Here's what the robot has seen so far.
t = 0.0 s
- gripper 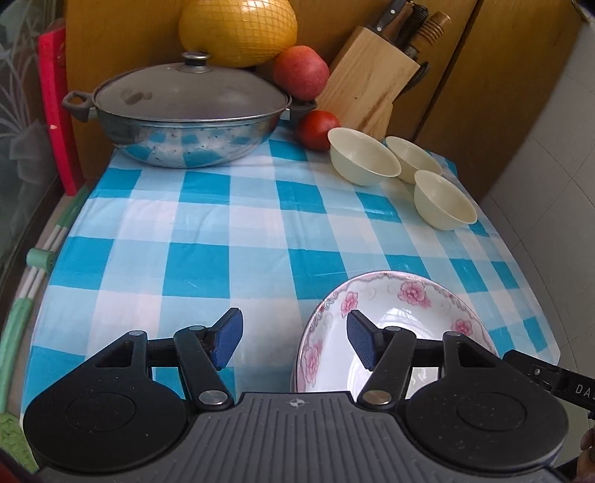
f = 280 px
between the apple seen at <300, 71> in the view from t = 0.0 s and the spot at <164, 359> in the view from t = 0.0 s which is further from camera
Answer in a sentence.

The farther one is the apple seen at <300, 71> in the view from t = 0.0 s.

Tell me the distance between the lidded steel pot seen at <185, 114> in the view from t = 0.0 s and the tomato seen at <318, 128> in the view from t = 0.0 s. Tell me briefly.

Around 21.2 centimetres.

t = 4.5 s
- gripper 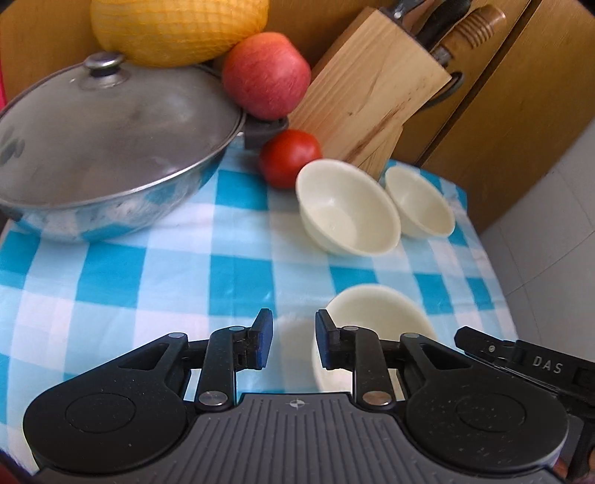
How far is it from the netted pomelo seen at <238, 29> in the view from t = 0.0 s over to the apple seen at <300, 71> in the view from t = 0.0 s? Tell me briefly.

About 10.3 centimetres, straight-line.

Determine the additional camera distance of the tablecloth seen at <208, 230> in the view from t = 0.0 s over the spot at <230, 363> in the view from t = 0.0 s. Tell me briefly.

Close to 7.6 centimetres.

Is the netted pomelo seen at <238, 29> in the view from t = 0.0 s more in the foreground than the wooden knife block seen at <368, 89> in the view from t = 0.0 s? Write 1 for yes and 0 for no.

1

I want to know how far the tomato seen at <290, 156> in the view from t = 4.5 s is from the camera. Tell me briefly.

Somewhere near 26.7 centimetres.

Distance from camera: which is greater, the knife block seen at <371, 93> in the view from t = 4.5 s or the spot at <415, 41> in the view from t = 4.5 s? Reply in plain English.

Probably the knife block seen at <371, 93> in the view from t = 4.5 s.

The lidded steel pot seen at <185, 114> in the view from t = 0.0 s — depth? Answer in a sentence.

The lidded steel pot seen at <185, 114> in the view from t = 0.0 s sits about 23.2 centimetres away.

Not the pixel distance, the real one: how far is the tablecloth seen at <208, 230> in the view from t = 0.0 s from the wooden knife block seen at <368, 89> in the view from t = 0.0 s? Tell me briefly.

Just about 33.6 centimetres.

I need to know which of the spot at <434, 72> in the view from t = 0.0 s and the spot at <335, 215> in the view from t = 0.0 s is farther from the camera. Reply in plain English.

The spot at <434, 72> in the view from t = 0.0 s, I'd say.

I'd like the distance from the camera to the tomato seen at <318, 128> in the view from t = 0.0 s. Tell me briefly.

38.3 centimetres or so.

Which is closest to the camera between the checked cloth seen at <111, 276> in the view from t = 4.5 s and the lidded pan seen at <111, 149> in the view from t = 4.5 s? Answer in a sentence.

It looks like the lidded pan is nearer.

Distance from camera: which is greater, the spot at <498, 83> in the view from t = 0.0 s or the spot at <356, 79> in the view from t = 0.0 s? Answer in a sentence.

The spot at <498, 83> in the view from t = 0.0 s is the more distant one.

